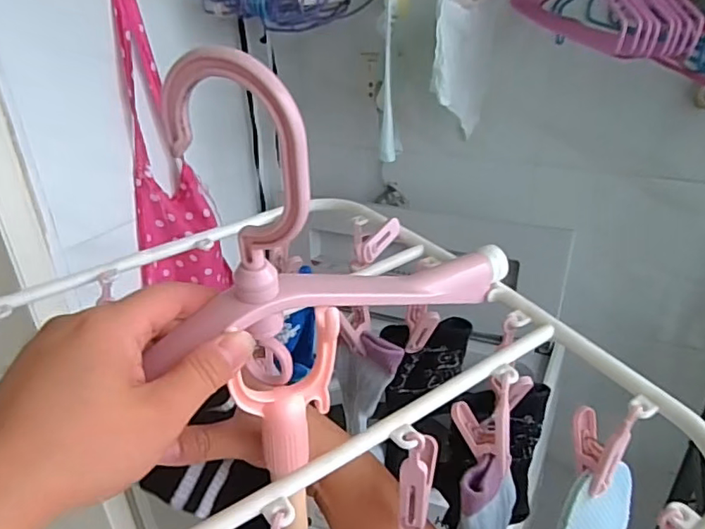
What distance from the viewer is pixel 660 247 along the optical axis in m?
1.048

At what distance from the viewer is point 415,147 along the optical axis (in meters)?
1.071

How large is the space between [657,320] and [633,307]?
0.166 ft

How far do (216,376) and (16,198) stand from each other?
0.516m

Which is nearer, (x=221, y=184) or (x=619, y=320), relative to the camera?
(x=221, y=184)

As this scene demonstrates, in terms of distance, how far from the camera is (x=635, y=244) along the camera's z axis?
1.076 metres

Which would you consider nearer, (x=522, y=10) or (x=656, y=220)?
(x=522, y=10)

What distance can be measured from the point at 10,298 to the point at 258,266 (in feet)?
0.732

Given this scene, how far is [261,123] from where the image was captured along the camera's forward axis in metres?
0.968

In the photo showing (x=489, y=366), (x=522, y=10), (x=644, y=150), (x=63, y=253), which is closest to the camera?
(x=489, y=366)

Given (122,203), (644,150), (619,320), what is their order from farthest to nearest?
(619,320)
(644,150)
(122,203)

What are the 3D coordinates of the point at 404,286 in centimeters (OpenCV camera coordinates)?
(3.0, 1.4, 31.7)

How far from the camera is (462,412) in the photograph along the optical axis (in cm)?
31.5

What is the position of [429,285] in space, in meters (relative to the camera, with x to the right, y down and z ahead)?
(0.045, 0.014, 0.325)

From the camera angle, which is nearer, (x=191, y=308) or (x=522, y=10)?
(x=191, y=308)

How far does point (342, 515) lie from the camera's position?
0.314 meters

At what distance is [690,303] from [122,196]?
989 millimetres

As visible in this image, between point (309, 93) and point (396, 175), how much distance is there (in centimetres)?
21.4

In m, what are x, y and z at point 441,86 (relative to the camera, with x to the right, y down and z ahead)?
(0.109, -0.210, 0.711)

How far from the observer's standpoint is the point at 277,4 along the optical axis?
0.763 m

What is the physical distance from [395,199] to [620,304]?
0.510 metres

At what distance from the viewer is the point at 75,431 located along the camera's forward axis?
0.185 meters

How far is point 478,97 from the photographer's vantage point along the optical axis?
855mm
